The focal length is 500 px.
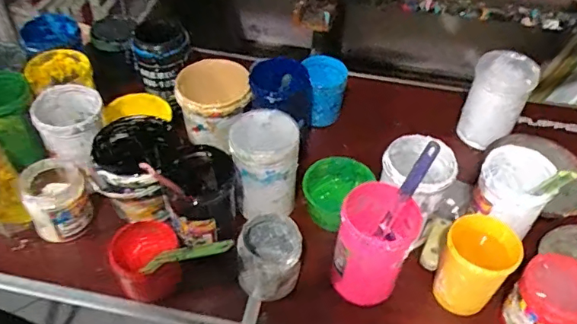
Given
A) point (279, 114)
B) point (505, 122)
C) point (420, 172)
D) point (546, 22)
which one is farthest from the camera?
point (546, 22)

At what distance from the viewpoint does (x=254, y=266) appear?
64.8cm

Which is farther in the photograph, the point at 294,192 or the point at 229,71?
the point at 229,71

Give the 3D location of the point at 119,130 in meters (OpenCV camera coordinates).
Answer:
(-0.265, -0.050, 0.791)

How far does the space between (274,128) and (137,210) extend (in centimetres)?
24.7

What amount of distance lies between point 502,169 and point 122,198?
563 mm

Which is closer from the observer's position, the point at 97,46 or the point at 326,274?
the point at 326,274

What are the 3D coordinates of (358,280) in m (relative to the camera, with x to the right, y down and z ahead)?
(0.094, 0.158, 0.675)

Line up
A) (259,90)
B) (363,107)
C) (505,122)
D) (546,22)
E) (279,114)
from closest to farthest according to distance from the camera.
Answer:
(279,114)
(259,90)
(505,122)
(363,107)
(546,22)

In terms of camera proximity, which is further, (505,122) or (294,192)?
(505,122)

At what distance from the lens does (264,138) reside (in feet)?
2.35

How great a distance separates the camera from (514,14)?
1.22 metres

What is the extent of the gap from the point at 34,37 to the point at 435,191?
31.76 inches

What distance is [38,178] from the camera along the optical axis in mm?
794

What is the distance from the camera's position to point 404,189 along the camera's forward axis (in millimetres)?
653

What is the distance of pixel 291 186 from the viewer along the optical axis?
773mm

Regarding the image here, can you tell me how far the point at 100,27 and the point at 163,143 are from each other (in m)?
0.34

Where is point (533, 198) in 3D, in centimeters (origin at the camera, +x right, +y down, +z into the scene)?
(32.9, 4.9, 67.7)

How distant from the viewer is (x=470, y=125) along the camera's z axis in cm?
94.4

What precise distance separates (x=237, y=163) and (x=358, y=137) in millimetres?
336

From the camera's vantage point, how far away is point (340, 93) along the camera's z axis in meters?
0.96

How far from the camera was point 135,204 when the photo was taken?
2.492 feet

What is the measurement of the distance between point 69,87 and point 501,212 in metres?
0.68
